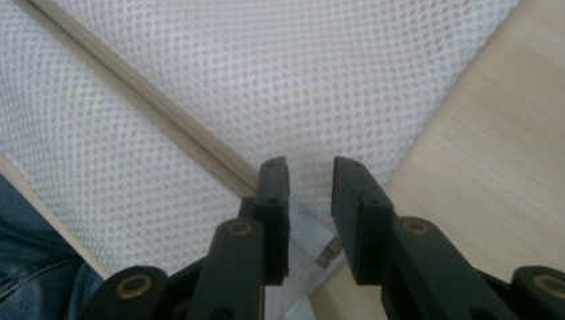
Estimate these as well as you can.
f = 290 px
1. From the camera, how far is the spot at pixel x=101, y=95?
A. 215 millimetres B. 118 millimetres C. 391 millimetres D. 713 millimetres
B
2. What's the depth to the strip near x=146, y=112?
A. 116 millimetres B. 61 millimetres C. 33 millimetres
A
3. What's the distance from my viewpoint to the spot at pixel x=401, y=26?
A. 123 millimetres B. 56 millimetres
A
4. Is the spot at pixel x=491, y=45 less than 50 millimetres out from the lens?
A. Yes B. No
B
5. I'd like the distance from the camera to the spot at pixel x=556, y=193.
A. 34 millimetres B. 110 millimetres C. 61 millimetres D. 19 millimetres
B
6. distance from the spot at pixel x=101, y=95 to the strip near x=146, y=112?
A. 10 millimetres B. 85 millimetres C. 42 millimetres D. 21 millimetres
D
